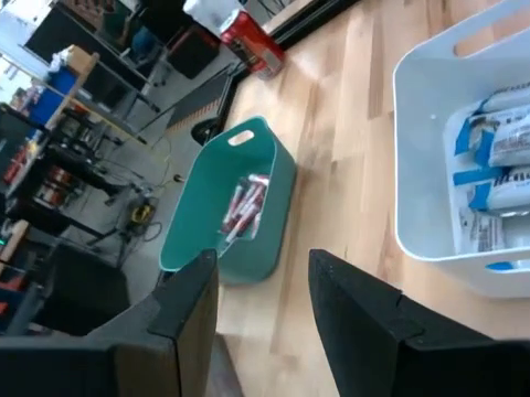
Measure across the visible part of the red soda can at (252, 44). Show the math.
Real size ≈ 5.9 cm
Edges: (239, 57), (265, 33)
Size in the image = sqrt((265 - 239)^2 + (57 - 33)^2) = 35 px
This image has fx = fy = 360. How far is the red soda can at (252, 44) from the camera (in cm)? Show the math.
Depth = focal length * real size / size in the image = 360 * 5.9 / 35 = 60.7 cm
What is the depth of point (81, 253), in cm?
276.9
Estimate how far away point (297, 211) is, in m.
0.425
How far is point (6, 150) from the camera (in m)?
2.928
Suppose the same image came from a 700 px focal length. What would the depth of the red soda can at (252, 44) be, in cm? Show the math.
Depth = focal length * real size / size in the image = 700 * 5.9 / 35 = 118.0 cm
